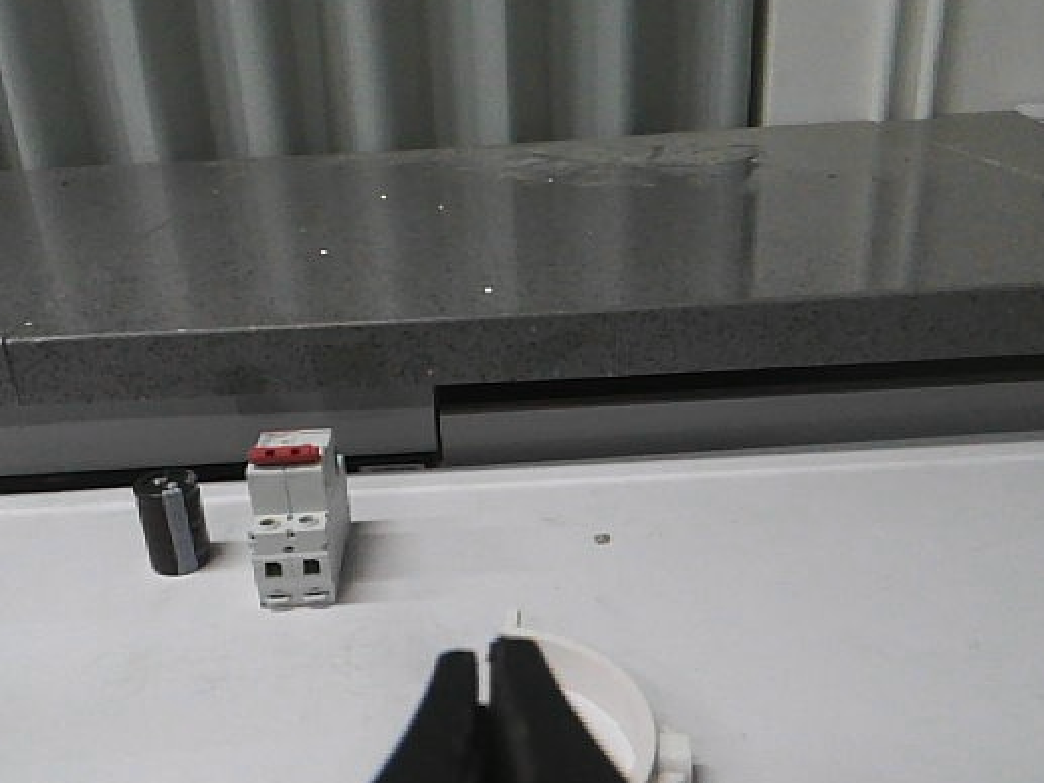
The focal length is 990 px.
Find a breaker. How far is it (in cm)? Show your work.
Pixel: (297, 519)
Edge pixels: (296, 431), (302, 604)
Size in the image = sqrt((302 - 296)^2 + (604 - 431)^2) = 173 px
Actual size: about 8.1 cm
Depth = focal length * actual size / size in the image = 990 * 8.1 / 173 = 46.4 cm
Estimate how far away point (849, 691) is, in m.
0.389
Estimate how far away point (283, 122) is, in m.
1.066
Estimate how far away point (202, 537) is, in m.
0.493
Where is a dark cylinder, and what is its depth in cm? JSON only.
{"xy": [172, 523], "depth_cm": 47.7}
